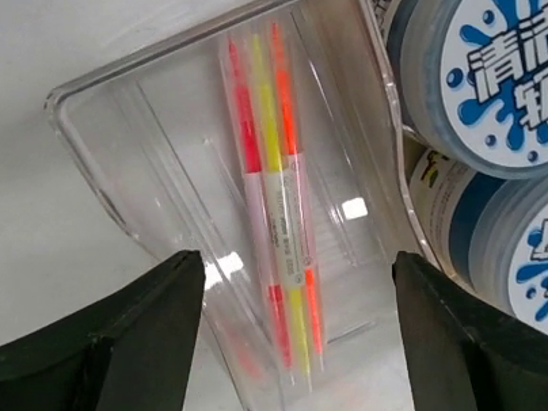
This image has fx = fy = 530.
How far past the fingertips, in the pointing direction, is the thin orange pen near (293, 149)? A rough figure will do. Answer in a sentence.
In the gripper's forward direction, the gap from the tips to the thin orange pen near (293, 149) measures 6 cm.
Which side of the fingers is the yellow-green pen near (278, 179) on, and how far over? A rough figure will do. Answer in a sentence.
Laterally, the yellow-green pen near (278, 179) lies away from the gripper tips by 1 cm to the left.
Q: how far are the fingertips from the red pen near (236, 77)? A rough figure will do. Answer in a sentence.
Measured from the fingertips, the red pen near (236, 77) is 8 cm away.
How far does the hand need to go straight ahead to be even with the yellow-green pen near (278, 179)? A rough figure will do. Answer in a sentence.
The axial distance from the jaws to the yellow-green pen near (278, 179) is 6 cm.
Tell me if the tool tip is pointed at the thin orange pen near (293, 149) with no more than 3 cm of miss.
Yes
